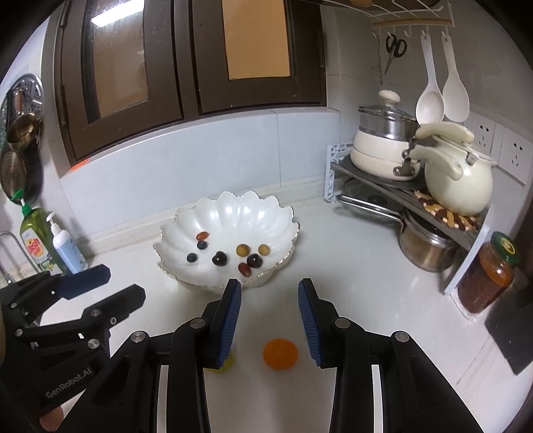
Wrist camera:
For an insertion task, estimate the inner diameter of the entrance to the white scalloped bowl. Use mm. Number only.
266
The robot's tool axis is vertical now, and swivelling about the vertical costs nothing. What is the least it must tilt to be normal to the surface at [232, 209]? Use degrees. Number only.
51
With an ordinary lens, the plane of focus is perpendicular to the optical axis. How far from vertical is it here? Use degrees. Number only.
34
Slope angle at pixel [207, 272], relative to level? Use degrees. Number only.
3
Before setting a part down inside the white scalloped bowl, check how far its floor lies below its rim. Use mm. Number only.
59
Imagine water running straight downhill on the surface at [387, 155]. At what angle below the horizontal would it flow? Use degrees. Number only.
75
